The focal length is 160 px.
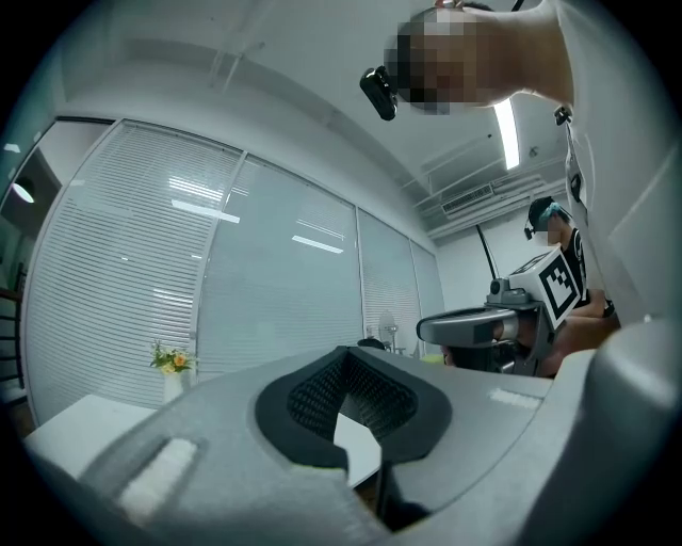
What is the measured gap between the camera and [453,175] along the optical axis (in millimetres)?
2145

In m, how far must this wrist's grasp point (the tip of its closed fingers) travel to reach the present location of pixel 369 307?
1.259

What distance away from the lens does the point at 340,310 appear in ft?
3.735

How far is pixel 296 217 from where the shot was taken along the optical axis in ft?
3.635

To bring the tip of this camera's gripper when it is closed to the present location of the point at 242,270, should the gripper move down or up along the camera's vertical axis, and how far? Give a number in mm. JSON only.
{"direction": "up", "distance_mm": 63}

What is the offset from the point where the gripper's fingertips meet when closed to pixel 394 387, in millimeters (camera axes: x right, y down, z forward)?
(16, 0, -47)

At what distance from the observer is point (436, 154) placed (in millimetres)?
1843

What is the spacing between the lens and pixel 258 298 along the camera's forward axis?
2.688 ft

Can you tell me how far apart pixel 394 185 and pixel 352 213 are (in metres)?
1.513

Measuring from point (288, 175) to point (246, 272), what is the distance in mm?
857

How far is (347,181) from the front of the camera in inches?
63.02

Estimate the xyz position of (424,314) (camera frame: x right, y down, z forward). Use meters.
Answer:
(1.089, 0.558, 1.960)

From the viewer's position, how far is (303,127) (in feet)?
4.553

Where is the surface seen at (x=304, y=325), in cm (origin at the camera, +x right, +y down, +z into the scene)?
(-23.3, 32.9, 94.0)

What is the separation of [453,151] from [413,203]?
1.193 metres

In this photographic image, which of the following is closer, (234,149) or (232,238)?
(232,238)

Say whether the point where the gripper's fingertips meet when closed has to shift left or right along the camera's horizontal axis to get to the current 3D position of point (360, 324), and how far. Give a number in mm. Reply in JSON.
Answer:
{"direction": "right", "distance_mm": 135}

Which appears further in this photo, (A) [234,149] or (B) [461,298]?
(B) [461,298]

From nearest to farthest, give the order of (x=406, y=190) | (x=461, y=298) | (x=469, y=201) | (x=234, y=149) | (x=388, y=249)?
(x=234, y=149), (x=388, y=249), (x=469, y=201), (x=461, y=298), (x=406, y=190)

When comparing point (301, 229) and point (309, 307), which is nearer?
point (309, 307)

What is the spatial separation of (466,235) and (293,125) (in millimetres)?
3275

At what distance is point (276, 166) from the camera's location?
1.082 m

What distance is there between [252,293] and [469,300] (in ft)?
10.165

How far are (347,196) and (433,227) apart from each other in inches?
88.68

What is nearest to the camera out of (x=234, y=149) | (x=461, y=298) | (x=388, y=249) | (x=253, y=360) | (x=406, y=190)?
(x=253, y=360)

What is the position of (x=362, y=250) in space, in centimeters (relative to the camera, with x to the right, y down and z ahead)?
(18.9, -20.4, 146.9)

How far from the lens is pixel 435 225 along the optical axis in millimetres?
2902
